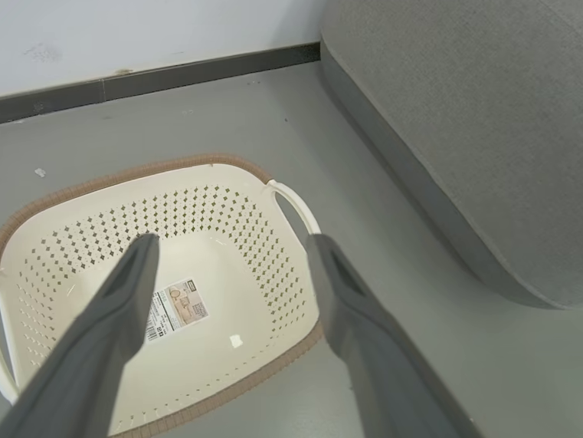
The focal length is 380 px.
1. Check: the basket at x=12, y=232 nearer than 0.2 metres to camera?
No
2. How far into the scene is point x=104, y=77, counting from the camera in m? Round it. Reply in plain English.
Maybe 0.54 metres.
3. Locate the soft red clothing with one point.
I can't tell, because I don't see any soft red clothing.
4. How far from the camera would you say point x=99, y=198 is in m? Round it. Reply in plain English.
About 0.35 metres from the camera.
